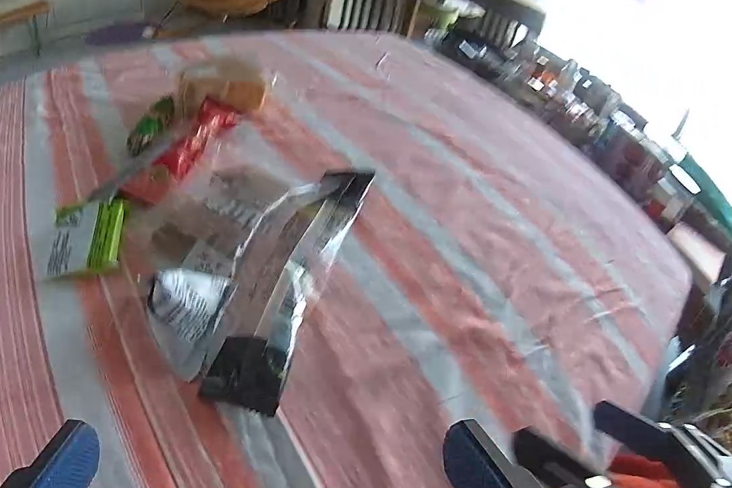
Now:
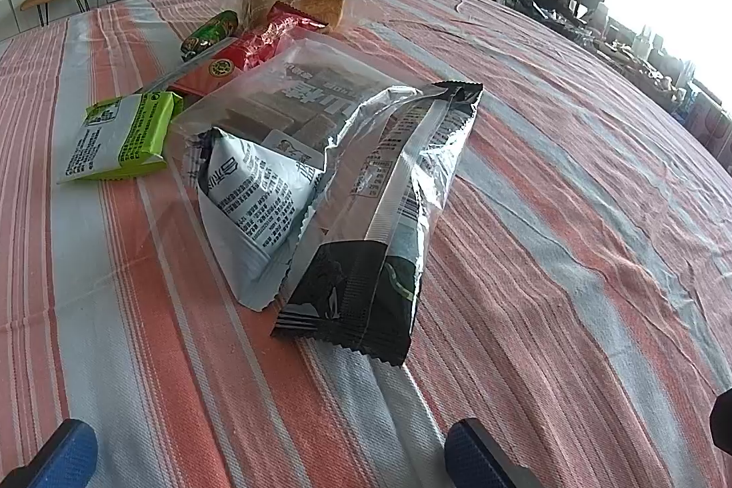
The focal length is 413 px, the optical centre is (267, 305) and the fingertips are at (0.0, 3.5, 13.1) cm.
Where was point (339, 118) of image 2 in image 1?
[246, 227]
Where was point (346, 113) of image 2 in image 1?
[252, 223]
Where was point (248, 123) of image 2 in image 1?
[179, 233]
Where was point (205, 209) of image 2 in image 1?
[152, 320]
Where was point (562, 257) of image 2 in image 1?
[415, 326]
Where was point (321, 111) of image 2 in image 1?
[234, 221]
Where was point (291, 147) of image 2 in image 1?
[208, 258]
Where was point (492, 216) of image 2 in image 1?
[361, 296]
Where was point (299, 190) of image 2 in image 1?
[212, 299]
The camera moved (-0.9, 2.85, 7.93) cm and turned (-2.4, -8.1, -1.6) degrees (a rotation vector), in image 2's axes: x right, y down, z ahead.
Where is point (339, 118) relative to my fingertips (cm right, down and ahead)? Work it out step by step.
In image 1: (246, 227)
Lens distortion: too large to triangulate
Depth by eye ≈ 17.9 cm
Right of the camera ≈ 3.4 cm
Down from the camera ≈ -8.9 cm
From the fingertips = (right, down, depth) - fingertips = (3.4, -8.9, 17.9) - (0.0, 3.5, 13.1) = (3.4, -12.4, 4.8) cm
Between the fingers? no
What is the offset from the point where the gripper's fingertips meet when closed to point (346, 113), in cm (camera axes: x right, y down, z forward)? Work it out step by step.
In image 1: (252, 223)
Lens distortion: too large to triangulate
Depth by eye ≈ 18.0 cm
Right of the camera ≈ 3.8 cm
Down from the camera ≈ -9.2 cm
From the fingertips = (right, down, depth) - fingertips = (3.8, -9.2, 18.0) - (0.0, 3.5, 13.1) = (3.8, -12.7, 4.9) cm
Between the fingers? no
